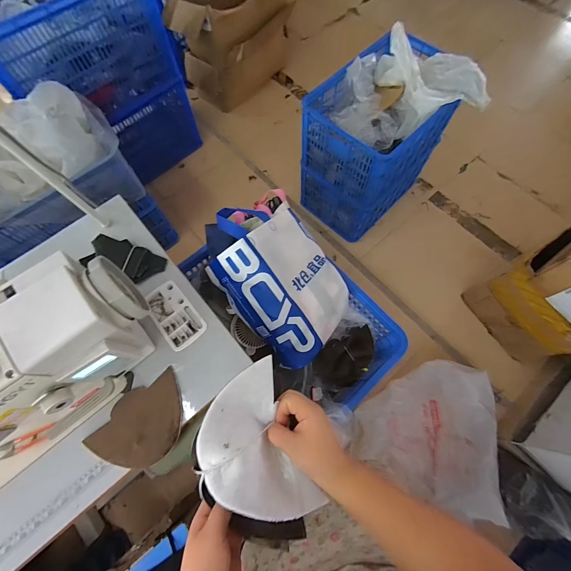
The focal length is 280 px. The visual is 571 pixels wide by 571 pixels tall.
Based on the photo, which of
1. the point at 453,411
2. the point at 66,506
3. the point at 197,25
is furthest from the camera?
the point at 197,25

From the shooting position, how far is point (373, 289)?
1414 millimetres

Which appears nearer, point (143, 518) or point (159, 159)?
point (143, 518)

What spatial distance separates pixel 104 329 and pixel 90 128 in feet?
3.337

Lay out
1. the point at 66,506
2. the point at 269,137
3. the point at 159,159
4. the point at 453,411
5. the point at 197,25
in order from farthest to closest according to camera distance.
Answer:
the point at 269,137
the point at 159,159
the point at 197,25
the point at 453,411
the point at 66,506

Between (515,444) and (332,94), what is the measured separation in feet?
5.005

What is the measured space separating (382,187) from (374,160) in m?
0.169

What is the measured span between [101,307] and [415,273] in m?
1.553

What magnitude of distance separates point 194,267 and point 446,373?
41.19 inches

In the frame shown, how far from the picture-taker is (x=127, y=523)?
1.068m

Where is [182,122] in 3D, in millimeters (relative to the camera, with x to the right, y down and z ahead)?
(-589, -937, 1628)

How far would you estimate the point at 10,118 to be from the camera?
2.850 feet

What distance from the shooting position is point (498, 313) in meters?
1.191

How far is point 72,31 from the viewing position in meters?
1.035

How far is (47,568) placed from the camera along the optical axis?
3.460 ft

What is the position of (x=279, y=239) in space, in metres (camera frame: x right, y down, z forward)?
(-0.014, -0.115, 0.709)

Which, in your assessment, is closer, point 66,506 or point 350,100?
point 66,506

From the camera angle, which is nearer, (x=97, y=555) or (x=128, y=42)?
(x=97, y=555)

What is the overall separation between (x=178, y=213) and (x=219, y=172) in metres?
0.340

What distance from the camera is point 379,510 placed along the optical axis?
0.315 m

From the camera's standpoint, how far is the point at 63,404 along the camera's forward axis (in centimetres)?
42.6

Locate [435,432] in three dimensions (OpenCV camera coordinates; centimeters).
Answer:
(60.3, 58.7, 113.7)

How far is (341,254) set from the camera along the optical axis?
147.0cm
